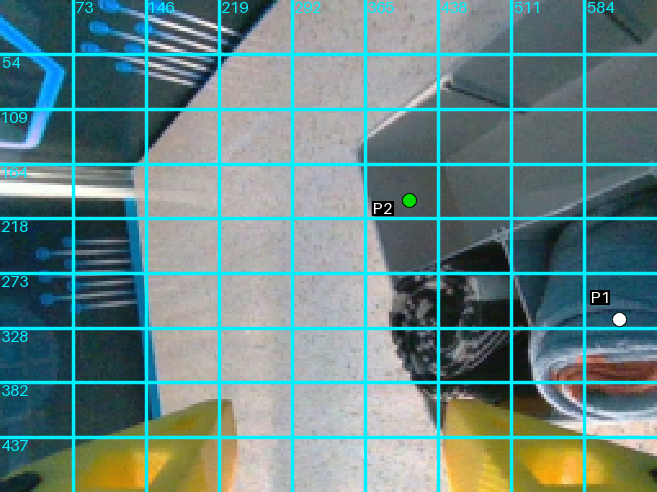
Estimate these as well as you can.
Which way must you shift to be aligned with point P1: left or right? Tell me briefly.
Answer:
Should be right.
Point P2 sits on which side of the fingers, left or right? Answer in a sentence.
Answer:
The answer is right.
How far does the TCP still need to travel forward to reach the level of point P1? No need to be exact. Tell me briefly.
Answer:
50mm from the fingertips.
